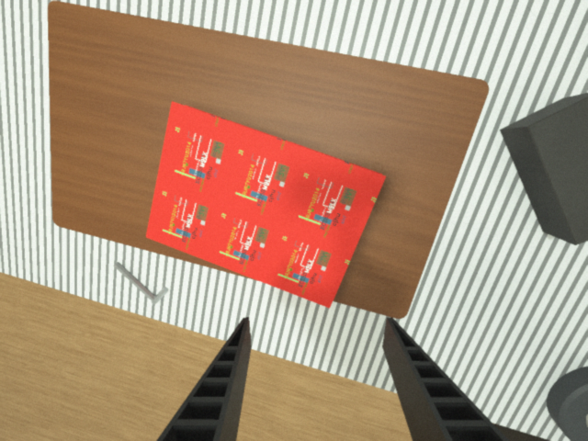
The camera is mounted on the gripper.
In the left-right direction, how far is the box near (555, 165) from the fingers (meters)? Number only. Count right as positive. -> 0.189
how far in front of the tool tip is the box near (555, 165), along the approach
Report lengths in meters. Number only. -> 0.118
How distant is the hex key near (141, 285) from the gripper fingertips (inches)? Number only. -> 11.8
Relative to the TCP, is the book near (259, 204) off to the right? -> no
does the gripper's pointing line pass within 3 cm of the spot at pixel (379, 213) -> no
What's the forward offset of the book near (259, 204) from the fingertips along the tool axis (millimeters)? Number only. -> 164
